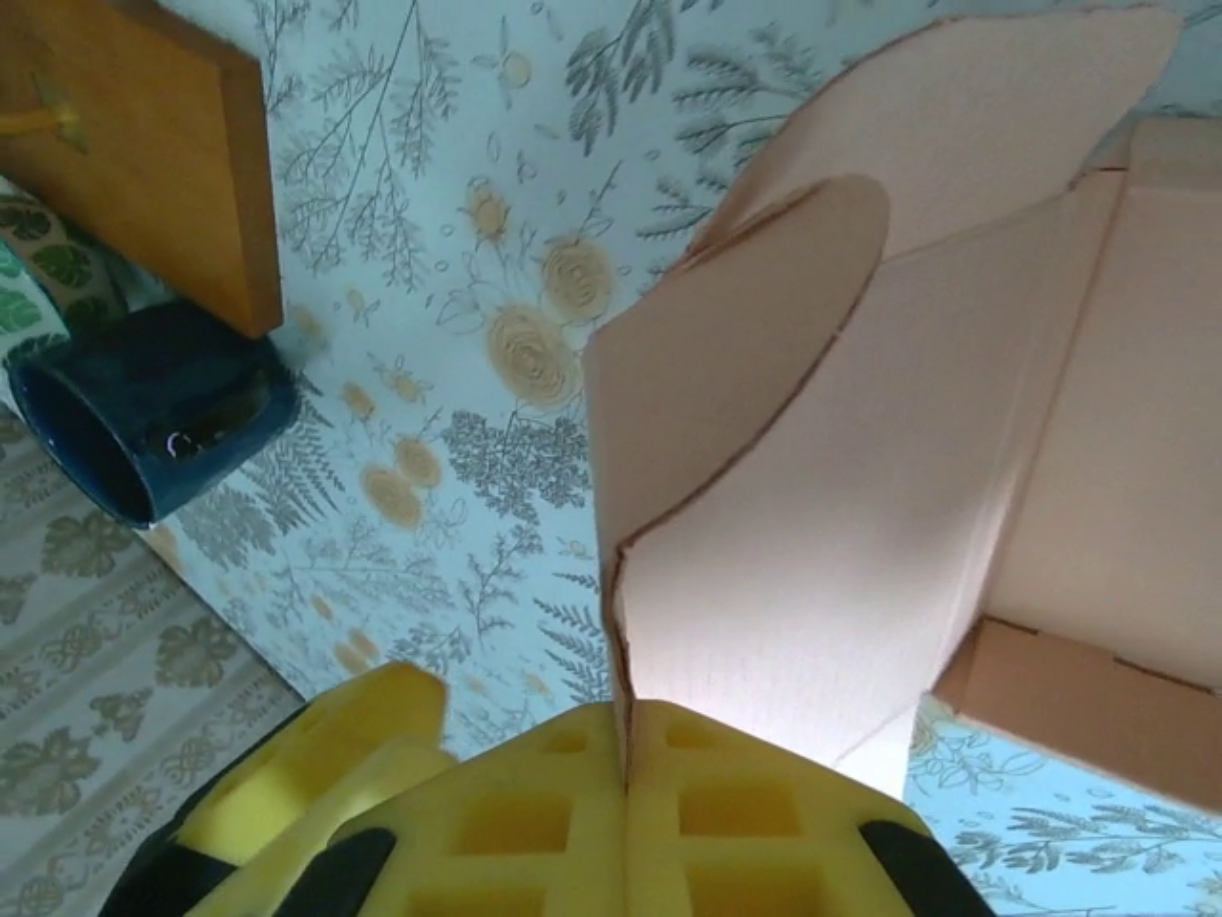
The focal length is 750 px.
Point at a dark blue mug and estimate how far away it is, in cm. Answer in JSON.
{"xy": [149, 405], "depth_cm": 30.7}
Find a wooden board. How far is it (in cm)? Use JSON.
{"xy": [167, 180], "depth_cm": 30.3}
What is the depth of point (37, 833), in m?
0.577
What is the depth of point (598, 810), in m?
0.066
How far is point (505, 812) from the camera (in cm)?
7.1
